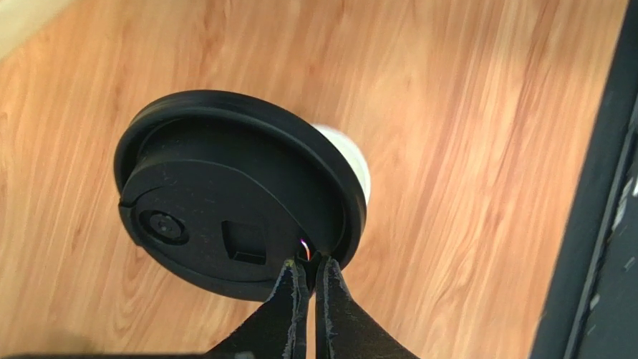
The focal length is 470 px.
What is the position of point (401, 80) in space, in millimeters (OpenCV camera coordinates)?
(77, -91, 441)

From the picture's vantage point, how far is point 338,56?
1.474ft

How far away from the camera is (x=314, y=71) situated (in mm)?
450

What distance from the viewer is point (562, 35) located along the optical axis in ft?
1.418

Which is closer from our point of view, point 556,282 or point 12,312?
point 556,282

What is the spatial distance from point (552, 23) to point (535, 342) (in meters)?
0.290

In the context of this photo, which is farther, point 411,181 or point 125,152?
point 411,181

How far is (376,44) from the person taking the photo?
0.447m

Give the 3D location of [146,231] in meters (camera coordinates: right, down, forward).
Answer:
(-0.058, 0.017, 0.155)

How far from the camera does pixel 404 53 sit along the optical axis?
44.4 centimetres

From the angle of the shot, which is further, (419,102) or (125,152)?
(419,102)

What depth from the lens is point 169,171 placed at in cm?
13.4

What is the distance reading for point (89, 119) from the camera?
0.466m

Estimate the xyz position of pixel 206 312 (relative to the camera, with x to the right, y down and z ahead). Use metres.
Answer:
(-0.107, 0.127, 0.435)

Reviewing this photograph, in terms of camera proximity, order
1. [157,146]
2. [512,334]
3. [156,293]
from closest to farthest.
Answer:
[157,146]
[512,334]
[156,293]

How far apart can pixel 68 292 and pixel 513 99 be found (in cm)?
46.4

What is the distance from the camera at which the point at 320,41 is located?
452 mm

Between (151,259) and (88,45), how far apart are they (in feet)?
0.738

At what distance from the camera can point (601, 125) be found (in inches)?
16.78

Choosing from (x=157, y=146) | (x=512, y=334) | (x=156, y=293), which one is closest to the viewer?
(x=157, y=146)

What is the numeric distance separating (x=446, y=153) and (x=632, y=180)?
165 mm

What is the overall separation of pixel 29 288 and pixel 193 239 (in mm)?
400
